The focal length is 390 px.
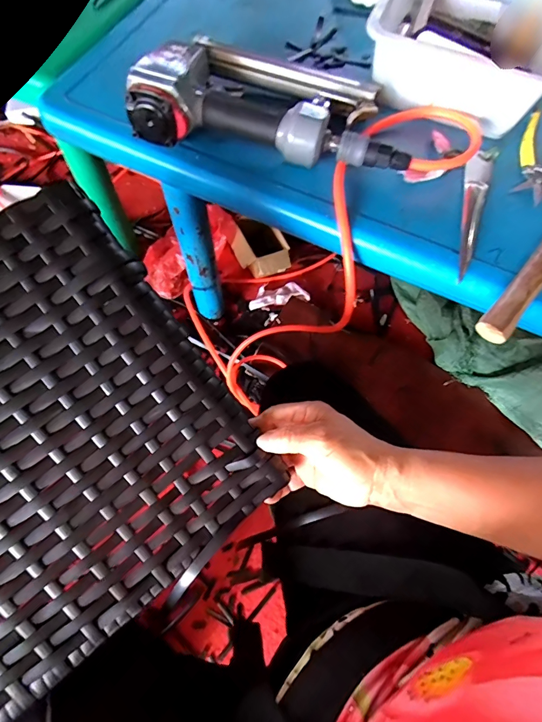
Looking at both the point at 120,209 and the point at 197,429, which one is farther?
the point at 120,209

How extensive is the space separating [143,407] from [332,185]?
28.7 centimetres

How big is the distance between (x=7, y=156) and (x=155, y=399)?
3.883ft

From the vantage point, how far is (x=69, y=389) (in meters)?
0.282

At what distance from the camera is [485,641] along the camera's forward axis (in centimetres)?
22.8

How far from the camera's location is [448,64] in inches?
15.97

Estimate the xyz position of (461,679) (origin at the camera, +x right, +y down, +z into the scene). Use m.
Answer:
(0.098, 0.164, 0.203)

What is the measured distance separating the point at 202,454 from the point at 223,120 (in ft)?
1.073

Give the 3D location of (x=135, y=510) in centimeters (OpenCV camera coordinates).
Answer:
(-10.1, 11.1, 29.4)

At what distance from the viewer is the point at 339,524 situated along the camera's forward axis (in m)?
0.357

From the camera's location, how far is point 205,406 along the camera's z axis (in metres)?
0.307

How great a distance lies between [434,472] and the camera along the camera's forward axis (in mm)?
291

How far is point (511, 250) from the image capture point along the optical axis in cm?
39.8

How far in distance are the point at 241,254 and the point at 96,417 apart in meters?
0.673

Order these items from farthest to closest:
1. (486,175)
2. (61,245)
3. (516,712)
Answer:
(486,175), (61,245), (516,712)

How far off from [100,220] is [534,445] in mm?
888

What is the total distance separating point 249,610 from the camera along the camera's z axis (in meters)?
0.696

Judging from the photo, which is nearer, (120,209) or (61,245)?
(61,245)

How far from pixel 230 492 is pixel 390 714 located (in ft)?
0.539

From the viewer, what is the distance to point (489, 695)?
0.183 m

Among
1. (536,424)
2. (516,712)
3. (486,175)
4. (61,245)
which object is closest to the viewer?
(516,712)

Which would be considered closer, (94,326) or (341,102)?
(94,326)

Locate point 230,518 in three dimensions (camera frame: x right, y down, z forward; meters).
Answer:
(-0.032, 0.125, 0.314)
